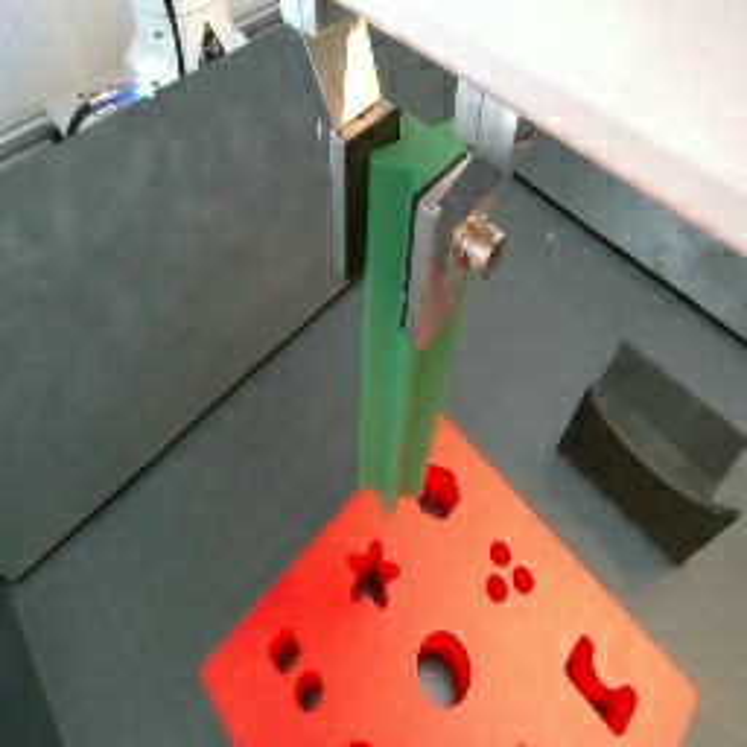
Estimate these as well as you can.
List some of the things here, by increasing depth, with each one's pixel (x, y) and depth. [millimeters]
1. red board with holes: [456, 617], 311 mm
2. black curved block: [640, 436], 427 mm

